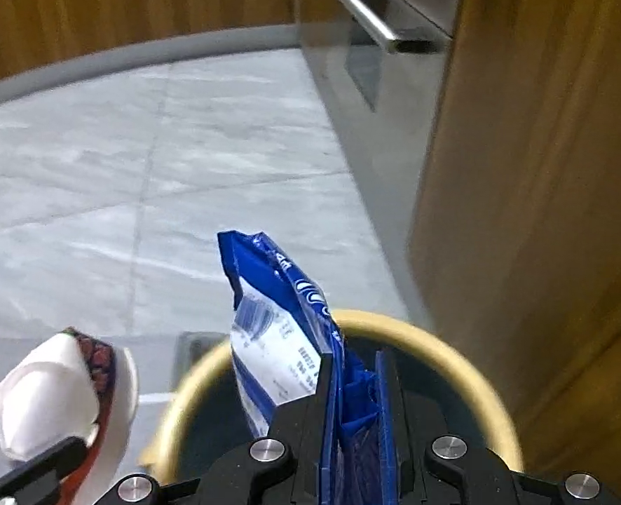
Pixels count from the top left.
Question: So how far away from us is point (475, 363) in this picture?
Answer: 16.6in

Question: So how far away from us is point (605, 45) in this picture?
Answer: 7.4in

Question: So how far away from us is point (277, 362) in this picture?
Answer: 6.7in

